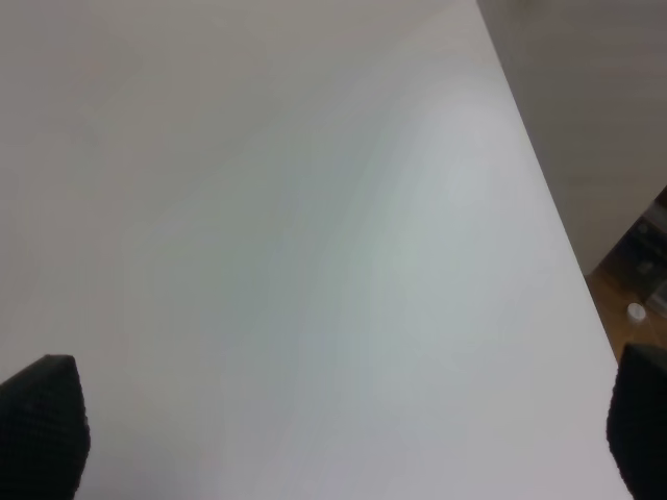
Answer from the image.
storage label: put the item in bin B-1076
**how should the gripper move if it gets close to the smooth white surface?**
come down slowly and stop at light contact so the fingers don't scrape or press into it.

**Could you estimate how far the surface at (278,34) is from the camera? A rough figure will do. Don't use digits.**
four hundred eighty-five millimetres

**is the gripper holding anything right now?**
no, there's nothing between its fingers.

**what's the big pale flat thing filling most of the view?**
it looks like a plain white surface, probably a tabletop.

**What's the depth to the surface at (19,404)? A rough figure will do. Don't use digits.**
ninety-seven millimetres

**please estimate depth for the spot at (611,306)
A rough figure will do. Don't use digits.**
one thousand one hundred ninety-two millimetres

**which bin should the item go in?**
bin B-1076

